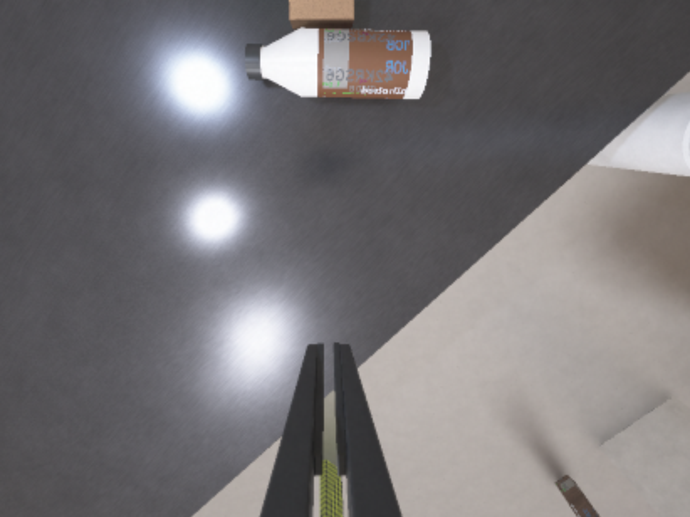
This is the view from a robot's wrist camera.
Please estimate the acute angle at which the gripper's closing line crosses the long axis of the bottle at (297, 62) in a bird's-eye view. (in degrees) 2
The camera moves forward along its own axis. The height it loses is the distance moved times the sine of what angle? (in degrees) 69
